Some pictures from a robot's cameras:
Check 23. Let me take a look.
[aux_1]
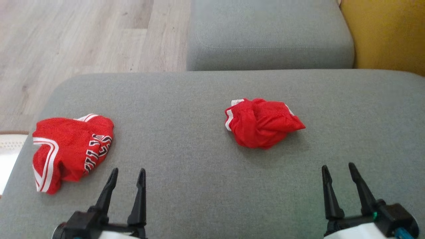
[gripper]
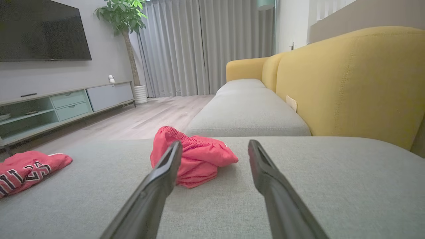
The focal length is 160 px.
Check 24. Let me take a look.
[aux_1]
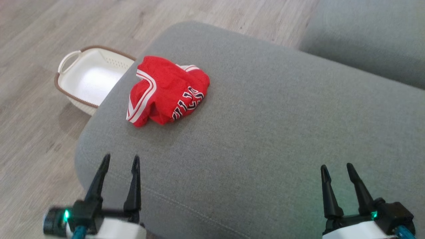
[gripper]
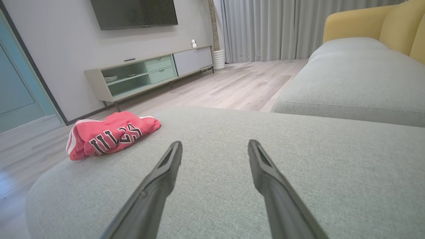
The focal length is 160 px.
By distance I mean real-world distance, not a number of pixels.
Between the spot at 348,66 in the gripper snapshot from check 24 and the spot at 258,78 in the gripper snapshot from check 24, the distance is 1.62 meters.
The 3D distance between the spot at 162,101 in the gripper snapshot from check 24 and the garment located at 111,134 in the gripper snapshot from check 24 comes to 1.82 meters.
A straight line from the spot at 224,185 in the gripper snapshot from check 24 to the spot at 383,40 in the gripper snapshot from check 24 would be 2.45 meters long.
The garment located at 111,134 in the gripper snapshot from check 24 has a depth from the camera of 0.35 meters.
